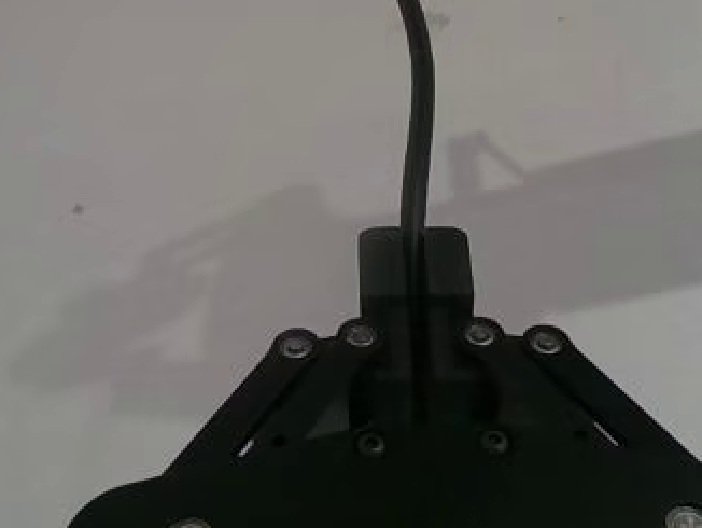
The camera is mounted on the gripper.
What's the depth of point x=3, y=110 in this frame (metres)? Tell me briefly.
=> Around 0.460 m.
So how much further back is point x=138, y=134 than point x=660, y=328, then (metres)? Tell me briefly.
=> 0.139 m behind.
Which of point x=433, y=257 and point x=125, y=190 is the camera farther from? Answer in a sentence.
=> I think point x=125, y=190.
